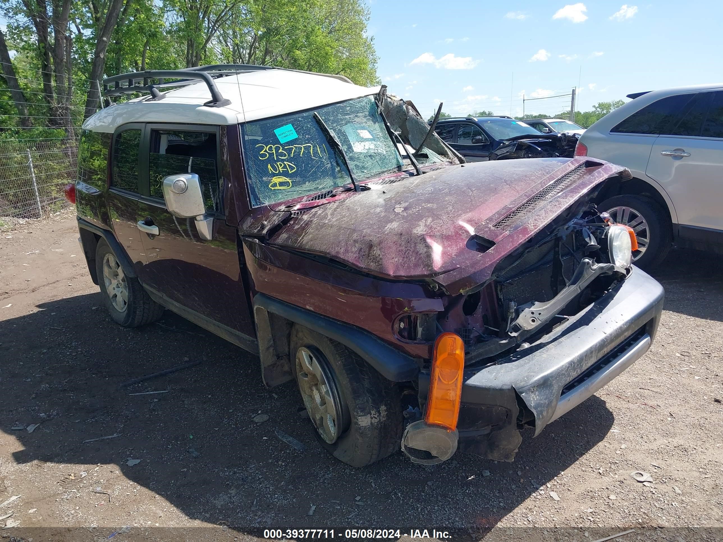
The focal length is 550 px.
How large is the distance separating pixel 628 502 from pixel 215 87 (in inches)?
132

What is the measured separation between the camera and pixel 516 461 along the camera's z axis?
3037mm

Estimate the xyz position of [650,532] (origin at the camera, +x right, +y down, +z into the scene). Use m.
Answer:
(1.30, 1.18, 2.48)

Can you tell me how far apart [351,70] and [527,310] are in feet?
128

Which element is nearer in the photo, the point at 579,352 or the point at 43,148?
the point at 579,352

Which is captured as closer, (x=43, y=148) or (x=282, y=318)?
(x=282, y=318)

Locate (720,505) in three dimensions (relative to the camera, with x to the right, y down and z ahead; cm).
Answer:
(170, 111, 261)

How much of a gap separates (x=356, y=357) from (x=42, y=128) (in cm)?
1360

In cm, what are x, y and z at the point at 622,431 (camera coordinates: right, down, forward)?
(153, 94, 324)

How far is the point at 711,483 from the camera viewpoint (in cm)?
276

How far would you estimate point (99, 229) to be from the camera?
512 cm

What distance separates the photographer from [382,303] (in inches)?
99.1

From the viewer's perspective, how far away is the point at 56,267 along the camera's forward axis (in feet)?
26.1

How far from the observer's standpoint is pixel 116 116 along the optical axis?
15.3 feet

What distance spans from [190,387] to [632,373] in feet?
10.7

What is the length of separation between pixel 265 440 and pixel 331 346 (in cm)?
100

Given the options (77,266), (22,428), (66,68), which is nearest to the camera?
(22,428)

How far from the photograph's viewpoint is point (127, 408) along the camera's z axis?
13.1 ft

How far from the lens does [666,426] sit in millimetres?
3260

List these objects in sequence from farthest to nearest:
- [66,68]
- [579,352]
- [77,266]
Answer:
[66,68], [77,266], [579,352]

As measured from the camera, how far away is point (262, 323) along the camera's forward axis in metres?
3.25

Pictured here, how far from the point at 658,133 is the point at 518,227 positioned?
3.88 meters

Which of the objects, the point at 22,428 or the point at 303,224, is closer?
the point at 303,224
